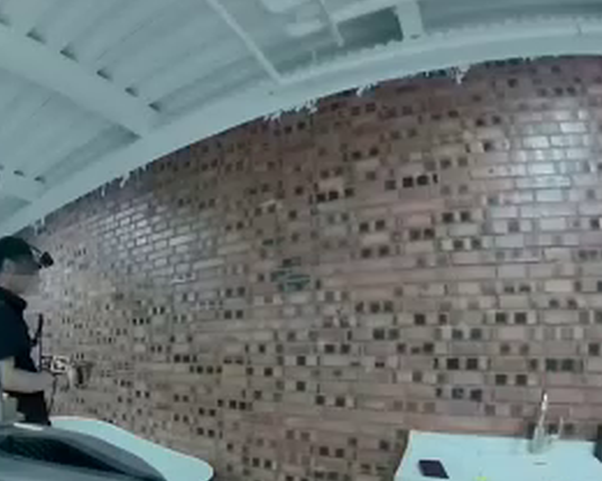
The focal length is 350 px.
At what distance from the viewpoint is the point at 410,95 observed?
139.6 cm

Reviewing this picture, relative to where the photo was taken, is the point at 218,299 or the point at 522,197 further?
the point at 218,299

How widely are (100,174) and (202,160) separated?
34.64 inches

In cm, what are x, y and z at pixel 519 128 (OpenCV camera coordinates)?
(78.2, -43.3, 121.5)

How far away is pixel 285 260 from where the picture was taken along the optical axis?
1.456 metres

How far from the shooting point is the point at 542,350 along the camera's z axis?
40.37 inches

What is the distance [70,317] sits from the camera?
6.648ft

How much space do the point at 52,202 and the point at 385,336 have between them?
8.518ft

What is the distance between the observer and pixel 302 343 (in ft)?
4.415

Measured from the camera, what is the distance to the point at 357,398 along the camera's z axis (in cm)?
120.7

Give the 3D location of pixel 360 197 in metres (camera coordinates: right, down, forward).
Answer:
(0.227, -0.167, 1.388)

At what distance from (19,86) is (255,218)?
1475 millimetres

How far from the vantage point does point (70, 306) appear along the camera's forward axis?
2.044 m

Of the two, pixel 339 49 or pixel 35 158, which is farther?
pixel 35 158

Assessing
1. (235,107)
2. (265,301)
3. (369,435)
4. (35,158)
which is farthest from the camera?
(35,158)

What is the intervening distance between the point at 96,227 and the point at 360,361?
6.059 feet

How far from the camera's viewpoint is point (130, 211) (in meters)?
1.929

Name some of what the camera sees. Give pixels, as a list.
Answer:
- person [8,345]
